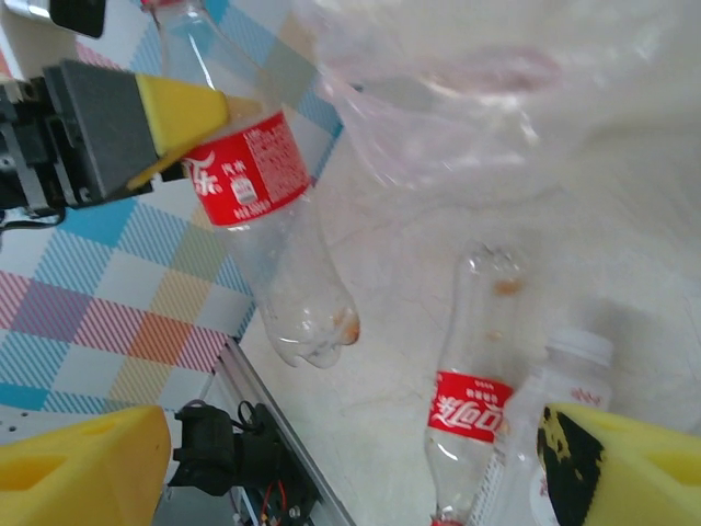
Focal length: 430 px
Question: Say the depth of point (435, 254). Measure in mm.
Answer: 487 mm from the camera.

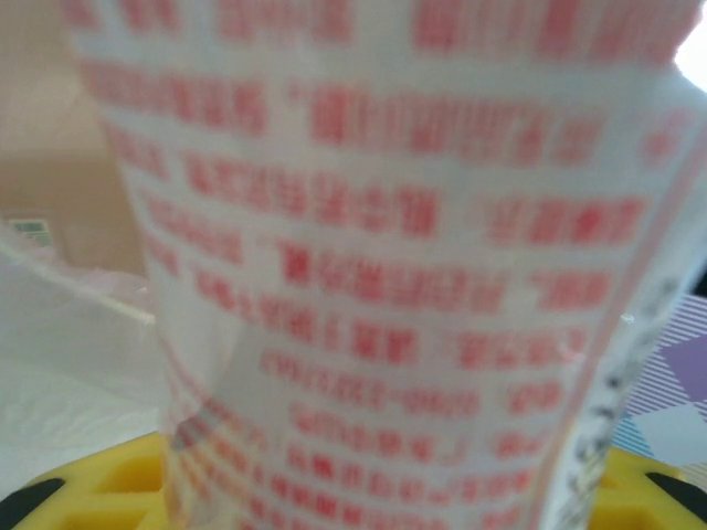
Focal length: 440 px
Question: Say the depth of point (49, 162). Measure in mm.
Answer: 339 mm from the camera.

